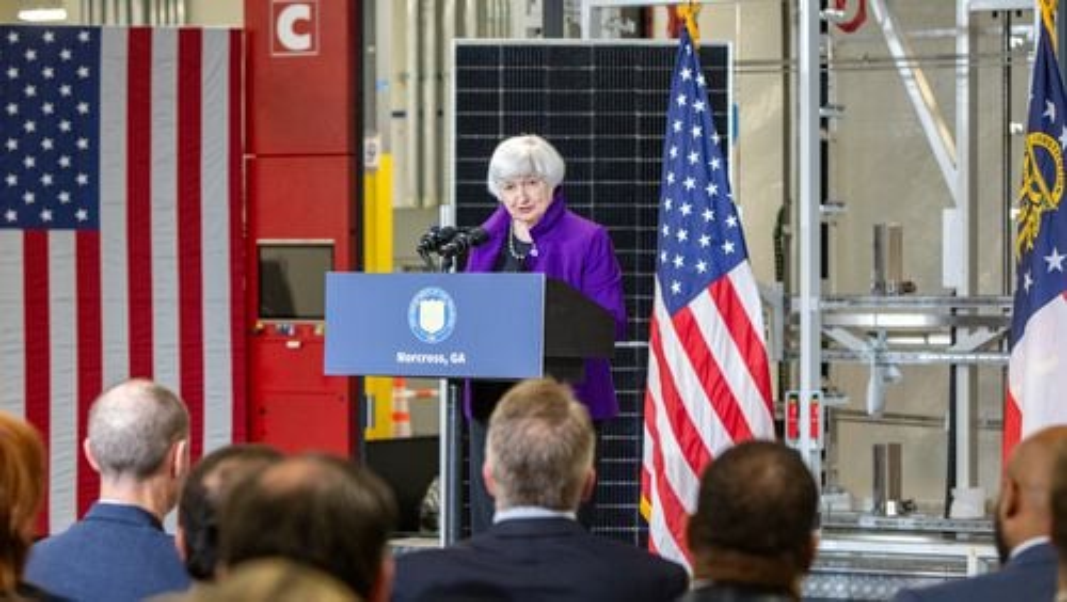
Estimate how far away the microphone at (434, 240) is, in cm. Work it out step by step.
Edges: (416, 248), (453, 248)
True size across the line of sight ≈ 9.4 cm
Apparent size = 453 - 416 = 37 px
Focal length ≈ 3460 px
Depth = focal length × true size / apparent size = 3460 × 9.4 / 37 = 879.0 cm
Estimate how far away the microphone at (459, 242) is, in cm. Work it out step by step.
Edges: (442, 238), (486, 238)
True size across the line of sight ≈ 11.1 cm
Apparent size = 486 - 442 = 44 px
Depth = focal length × true size / apparent size = 3460 × 11.1 / 44 = 872.9 cm
